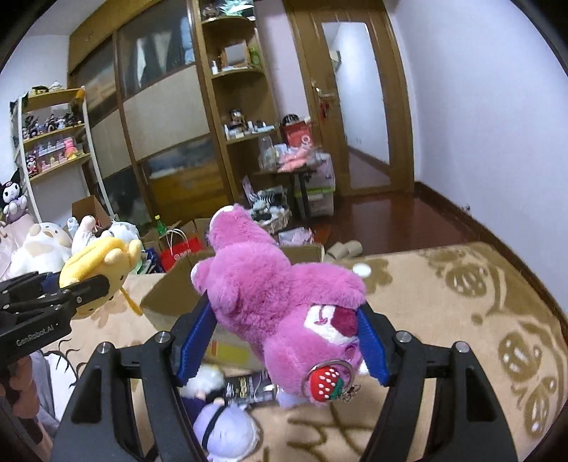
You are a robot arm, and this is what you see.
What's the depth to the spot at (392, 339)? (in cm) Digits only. 6.9
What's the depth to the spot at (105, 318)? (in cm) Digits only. 38.5
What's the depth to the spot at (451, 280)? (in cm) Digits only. 29.8
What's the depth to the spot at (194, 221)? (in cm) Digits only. 139.9
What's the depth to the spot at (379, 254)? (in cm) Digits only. 117.1
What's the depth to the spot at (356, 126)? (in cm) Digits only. 165.4
